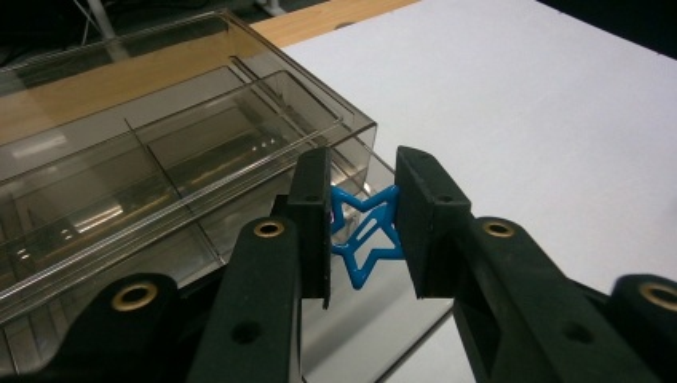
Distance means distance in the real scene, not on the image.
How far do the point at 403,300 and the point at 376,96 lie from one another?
0.206 m

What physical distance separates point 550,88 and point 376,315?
1.022 ft

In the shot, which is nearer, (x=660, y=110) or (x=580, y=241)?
(x=580, y=241)

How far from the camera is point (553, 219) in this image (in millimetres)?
254

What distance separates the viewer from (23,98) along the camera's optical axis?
17.2 centimetres

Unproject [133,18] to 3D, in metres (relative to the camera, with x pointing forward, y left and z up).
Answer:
(1.751, 1.041, 0.883)

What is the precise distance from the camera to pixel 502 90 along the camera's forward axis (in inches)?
13.97

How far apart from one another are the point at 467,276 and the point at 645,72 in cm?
46.7

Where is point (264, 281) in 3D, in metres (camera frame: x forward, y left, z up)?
(0.061, 0.013, -0.016)

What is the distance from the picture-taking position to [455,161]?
0.286 metres

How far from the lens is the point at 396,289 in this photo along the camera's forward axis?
0.214 meters

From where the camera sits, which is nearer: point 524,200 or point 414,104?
point 524,200

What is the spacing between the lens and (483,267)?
6.7 centimetres

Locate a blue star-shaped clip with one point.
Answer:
(363, 233)

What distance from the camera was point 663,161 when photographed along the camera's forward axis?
29.5cm

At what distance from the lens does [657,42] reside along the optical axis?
48.8cm

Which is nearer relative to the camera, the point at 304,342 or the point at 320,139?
the point at 320,139

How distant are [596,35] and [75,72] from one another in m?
0.553
